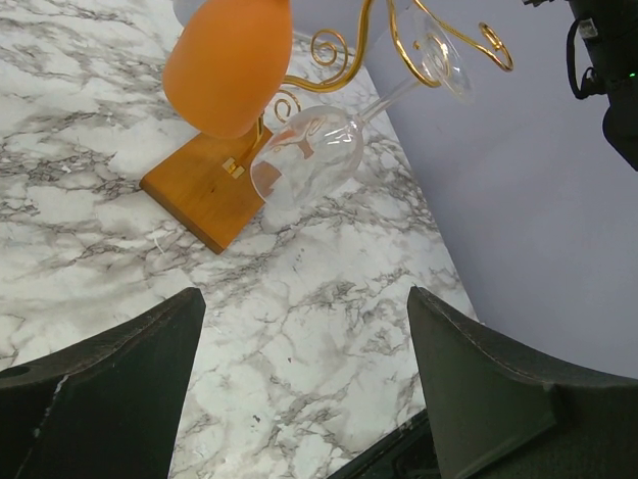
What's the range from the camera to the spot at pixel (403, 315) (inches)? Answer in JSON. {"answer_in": 25.3}
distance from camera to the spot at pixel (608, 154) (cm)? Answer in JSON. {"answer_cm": 62.6}
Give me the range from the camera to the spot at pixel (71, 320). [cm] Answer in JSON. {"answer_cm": 36.1}
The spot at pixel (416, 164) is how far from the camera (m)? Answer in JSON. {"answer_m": 0.875}
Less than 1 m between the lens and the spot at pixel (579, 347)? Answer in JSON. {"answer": true}
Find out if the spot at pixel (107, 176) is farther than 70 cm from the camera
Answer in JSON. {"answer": false}
